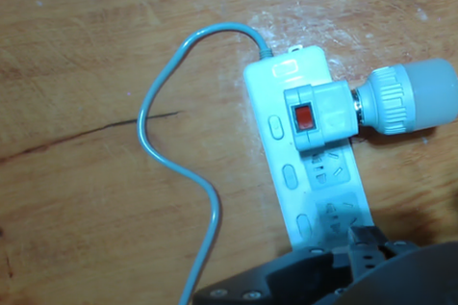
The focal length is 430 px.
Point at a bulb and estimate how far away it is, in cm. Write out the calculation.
Location: (407, 96)
Endpoints: (401, 65), (412, 131)
Size in pixels = sqrt((412 - 401)^2 + (131 - 65)^2) = 67 px
Real size ≈ 4.7 cm
Depth = focal length * real size / size in pixels = 430 * 4.7 / 67 = 30.2 cm
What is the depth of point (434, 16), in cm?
38.5
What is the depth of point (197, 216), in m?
0.389
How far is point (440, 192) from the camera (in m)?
0.381
